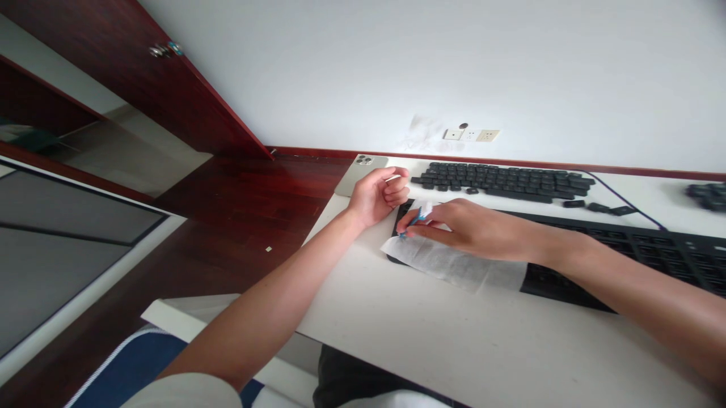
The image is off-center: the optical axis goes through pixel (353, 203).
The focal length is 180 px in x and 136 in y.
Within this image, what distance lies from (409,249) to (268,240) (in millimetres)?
1162

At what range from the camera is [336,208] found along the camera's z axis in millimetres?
353

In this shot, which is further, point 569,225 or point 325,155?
point 325,155

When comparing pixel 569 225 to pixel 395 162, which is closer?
pixel 569 225

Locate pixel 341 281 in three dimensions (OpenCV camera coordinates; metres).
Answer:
(-0.018, 0.152, 0.257)

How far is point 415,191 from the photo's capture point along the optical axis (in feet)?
1.12

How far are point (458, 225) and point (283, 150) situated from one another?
1.80 meters

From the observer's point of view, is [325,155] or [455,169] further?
[325,155]

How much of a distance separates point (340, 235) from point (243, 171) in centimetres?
189.5

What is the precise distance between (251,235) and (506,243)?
4.646ft

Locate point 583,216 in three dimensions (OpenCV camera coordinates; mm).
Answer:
(335, 25, 254)

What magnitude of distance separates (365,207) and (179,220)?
1.84 metres

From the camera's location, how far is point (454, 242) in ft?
0.63

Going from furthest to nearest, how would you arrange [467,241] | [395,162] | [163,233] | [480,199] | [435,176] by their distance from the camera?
[163,233] → [395,162] → [435,176] → [480,199] → [467,241]

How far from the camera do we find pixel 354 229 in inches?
10.94

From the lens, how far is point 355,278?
0.837 feet

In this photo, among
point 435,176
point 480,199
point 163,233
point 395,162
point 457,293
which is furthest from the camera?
point 163,233

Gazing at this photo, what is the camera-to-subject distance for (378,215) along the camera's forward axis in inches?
11.50

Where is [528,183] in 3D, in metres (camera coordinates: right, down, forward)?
(0.313, -0.046, 0.313)

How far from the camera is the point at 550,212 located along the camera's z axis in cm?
26.6

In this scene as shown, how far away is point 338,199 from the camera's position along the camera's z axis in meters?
0.36

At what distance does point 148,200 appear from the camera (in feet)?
5.63

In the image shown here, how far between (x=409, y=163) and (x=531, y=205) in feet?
0.78
